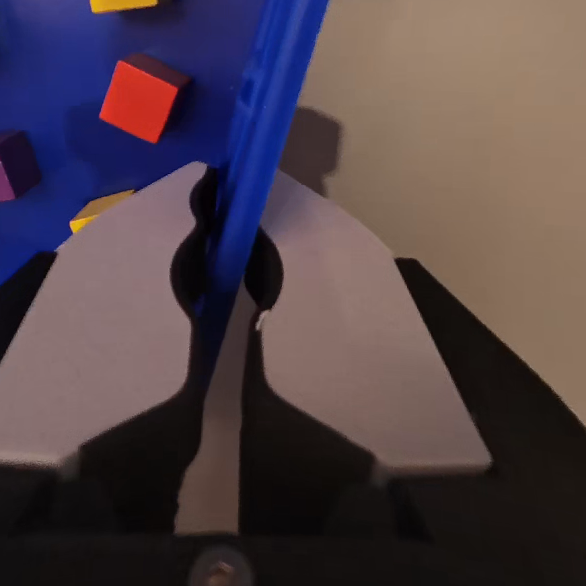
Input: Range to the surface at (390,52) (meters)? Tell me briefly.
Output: Depth: 0.168 m.
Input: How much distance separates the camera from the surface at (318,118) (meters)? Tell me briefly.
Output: Around 0.180 m.
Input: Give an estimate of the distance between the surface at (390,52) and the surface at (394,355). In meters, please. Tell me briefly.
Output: Roughly 0.123 m.
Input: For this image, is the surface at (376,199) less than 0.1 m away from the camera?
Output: No
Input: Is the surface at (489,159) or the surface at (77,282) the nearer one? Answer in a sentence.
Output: I'd say the surface at (77,282).
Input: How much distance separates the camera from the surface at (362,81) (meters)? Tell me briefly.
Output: 0.173 m from the camera.
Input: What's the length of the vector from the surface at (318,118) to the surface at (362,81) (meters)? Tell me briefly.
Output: 0.019 m or so.
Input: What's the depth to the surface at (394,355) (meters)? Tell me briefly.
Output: 0.082 m, roughly.
